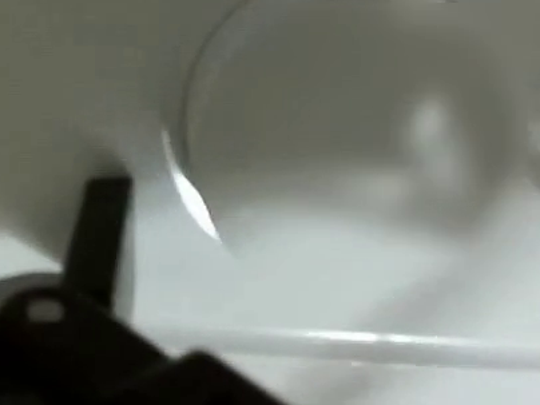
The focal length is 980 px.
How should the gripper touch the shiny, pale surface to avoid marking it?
Gently, without scraping
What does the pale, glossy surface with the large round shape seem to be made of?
It seems to be made of smooth plastic or a similar glossy, hard material.
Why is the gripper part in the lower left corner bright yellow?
It isn't bright yellow; the part in the lower left corner is black.
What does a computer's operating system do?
It manages the computer's hardware and lets other programs run.
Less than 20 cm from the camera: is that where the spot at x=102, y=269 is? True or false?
true
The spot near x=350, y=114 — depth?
17.7 cm
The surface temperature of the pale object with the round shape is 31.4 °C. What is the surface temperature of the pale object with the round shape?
Its surface temperature is 31.4 °C.
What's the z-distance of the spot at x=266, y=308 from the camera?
19.5 cm
